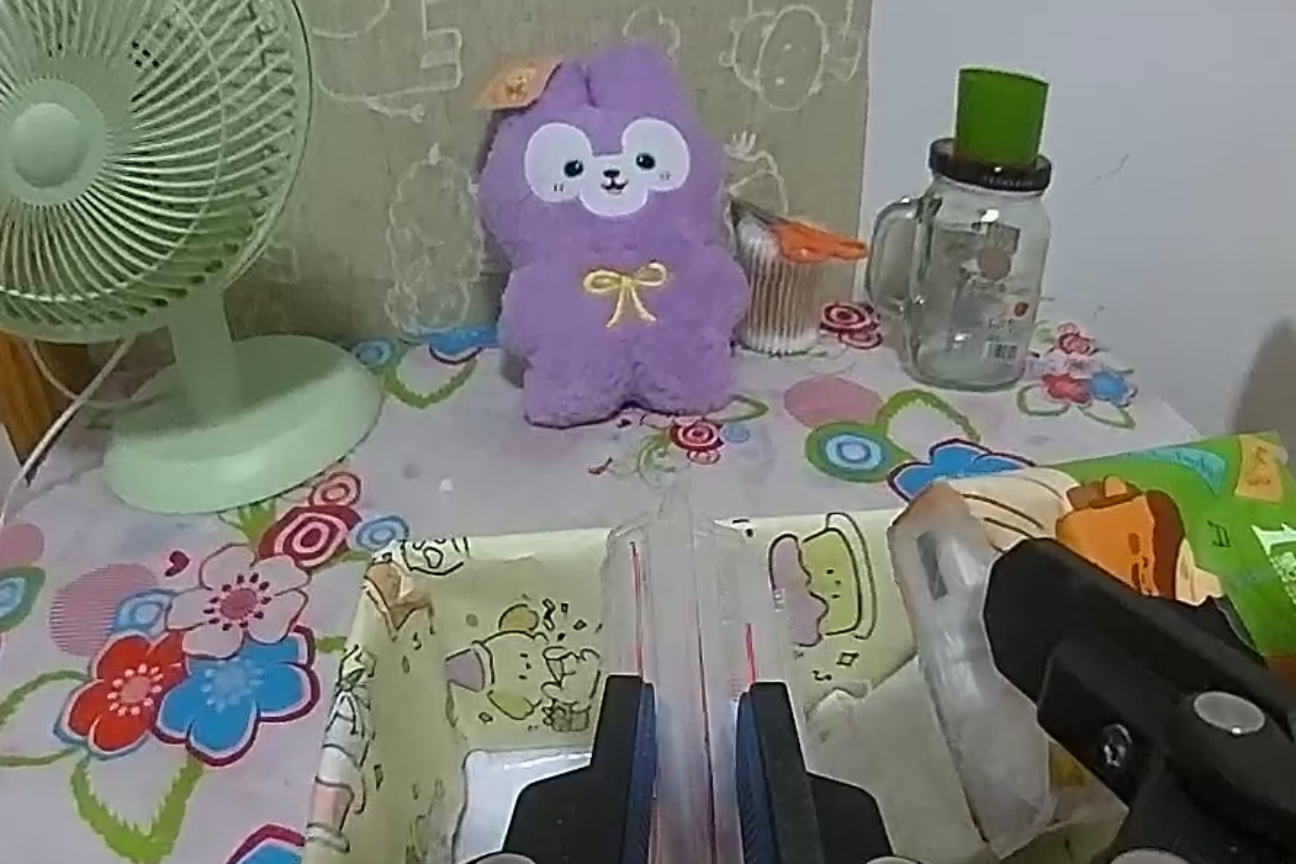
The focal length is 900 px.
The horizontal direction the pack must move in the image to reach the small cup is left.
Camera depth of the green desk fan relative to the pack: farther.
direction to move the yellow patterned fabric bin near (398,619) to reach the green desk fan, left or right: left
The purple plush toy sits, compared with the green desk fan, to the right in the photo.
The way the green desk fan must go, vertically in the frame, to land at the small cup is down.
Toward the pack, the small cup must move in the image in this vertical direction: down.
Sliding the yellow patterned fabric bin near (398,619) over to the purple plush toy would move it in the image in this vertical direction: up.
